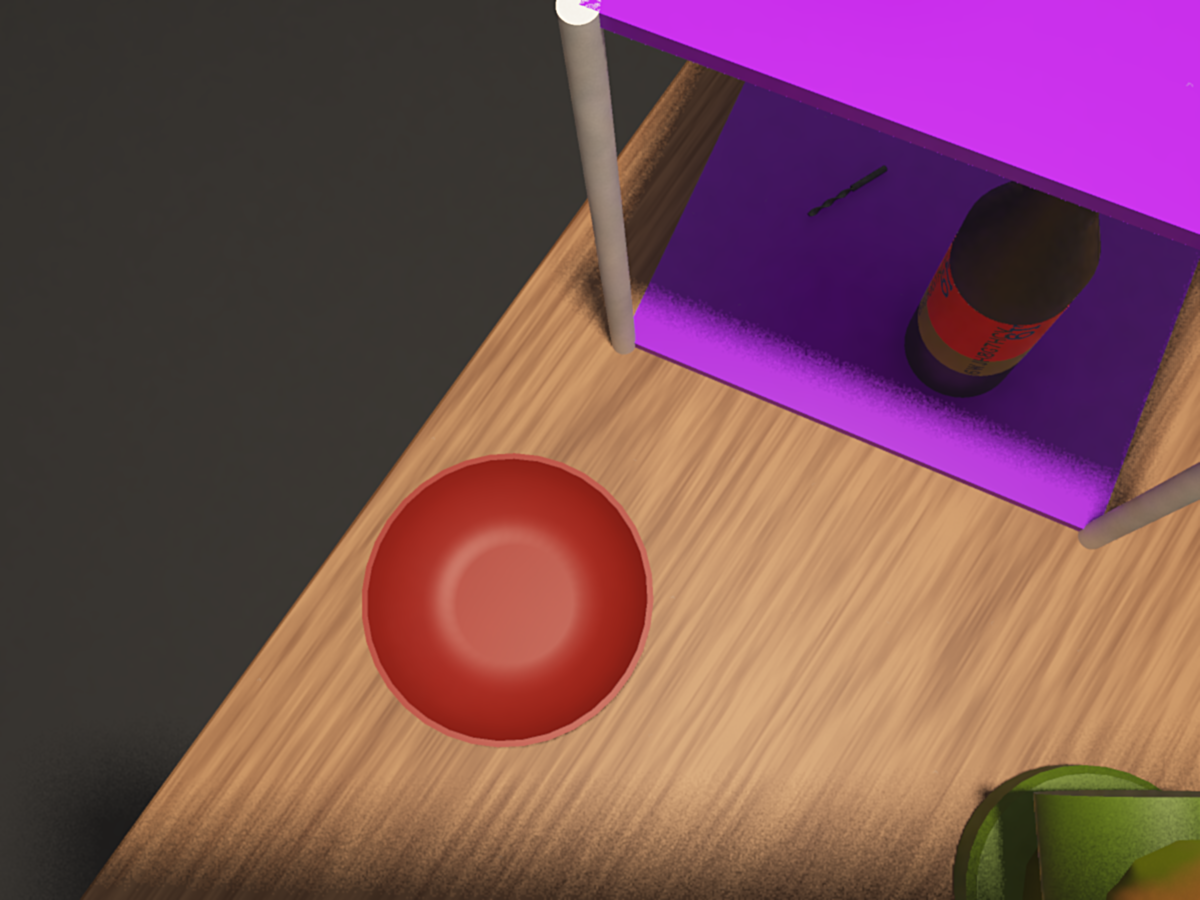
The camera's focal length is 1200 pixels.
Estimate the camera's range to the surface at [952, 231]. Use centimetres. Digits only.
67.7
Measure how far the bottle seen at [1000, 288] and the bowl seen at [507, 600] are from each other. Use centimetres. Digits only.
29.8
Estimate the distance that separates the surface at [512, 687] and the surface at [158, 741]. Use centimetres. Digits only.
100.1
